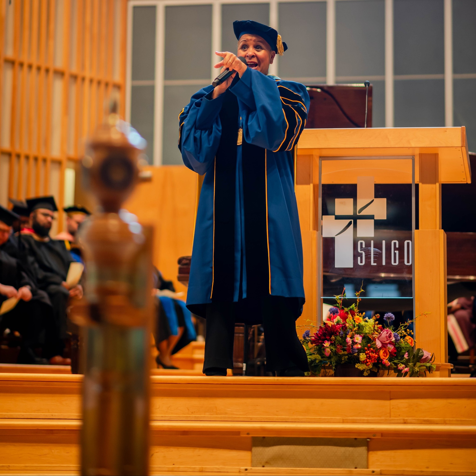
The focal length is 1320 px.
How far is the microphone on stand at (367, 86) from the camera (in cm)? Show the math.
Edges: (366, 80), (366, 127)
Physical span ~ 30.0 cm
Span in pixels = 127 - 80 = 47 px
Depth = focal length * physical span / span in pixels = 1320 * 30.0 / 47 = 842.6 cm
